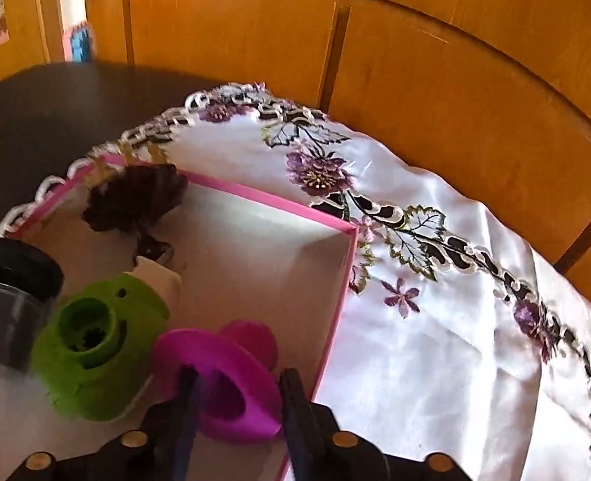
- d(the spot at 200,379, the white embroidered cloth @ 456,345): 165 mm
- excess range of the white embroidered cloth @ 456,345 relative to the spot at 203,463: 75 mm
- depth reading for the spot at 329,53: 354 mm
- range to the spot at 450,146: 347 mm
